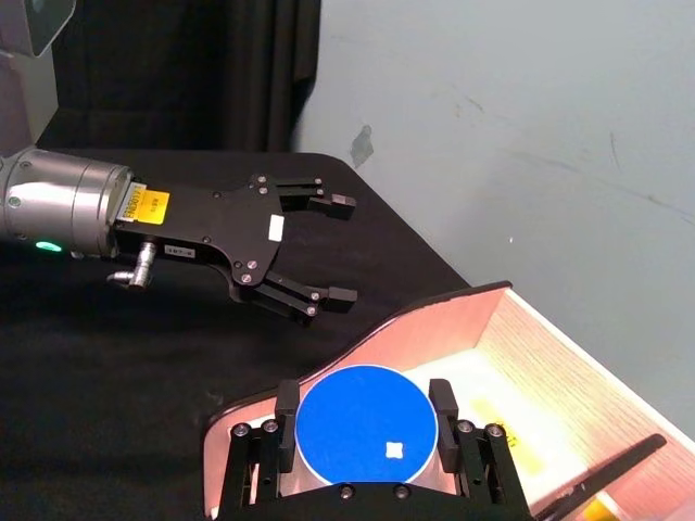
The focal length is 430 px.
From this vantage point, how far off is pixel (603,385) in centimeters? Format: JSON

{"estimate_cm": 21.8}

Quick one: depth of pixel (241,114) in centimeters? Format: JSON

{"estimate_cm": 85.1}

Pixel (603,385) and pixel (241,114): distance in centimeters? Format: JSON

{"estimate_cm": 80.1}

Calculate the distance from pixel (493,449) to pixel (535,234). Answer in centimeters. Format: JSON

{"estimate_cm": 33.9}

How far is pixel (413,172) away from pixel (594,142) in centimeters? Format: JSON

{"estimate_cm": 26.4}

